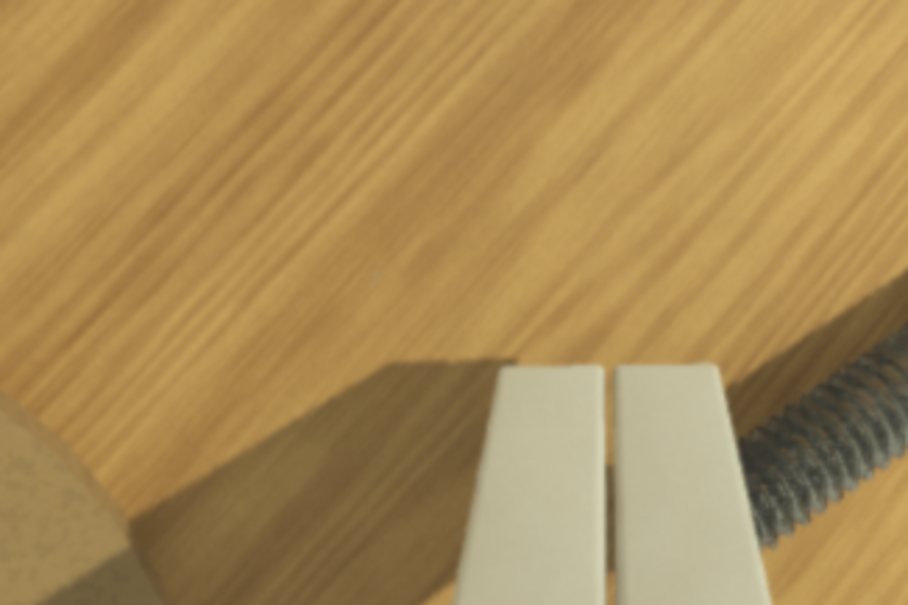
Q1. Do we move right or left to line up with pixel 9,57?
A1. left

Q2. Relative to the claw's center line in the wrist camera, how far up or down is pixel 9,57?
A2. up: 0.037 m

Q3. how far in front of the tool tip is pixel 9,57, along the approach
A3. around 0.007 m

